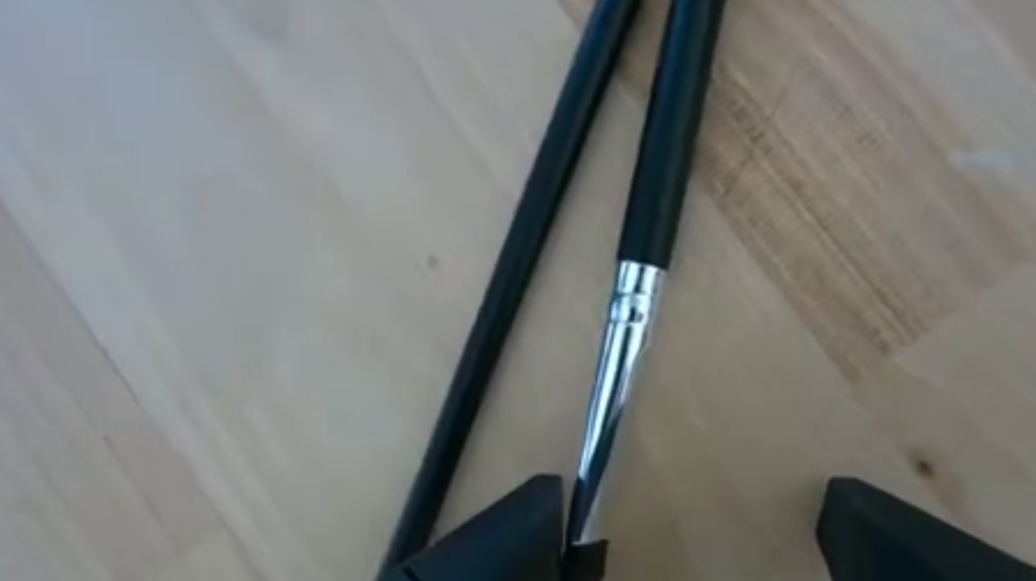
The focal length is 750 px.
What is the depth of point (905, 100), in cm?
9.6
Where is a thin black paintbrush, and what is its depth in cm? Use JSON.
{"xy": [614, 5], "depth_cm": 9.7}
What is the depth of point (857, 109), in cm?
9.6
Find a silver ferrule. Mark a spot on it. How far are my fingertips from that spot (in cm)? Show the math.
Where the fingertips would meet: at (694, 509), depth: about 11.0 cm
Silver ferrule: at (642, 277), depth: about 9.9 cm
Forward = object depth - fingertip depth = 9.9 - 11.0 = -1.1 cm
Right of the fingertips: about -0.8 cm
Down from the fingertips: about -3.2 cm
Distance = sqrt(forward^2 + right^2 + down^2) = sqrt((-1.1)^2 + (-0.8)^2 + (-3.2)^2) = 3.5 cm
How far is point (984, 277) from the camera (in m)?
0.096
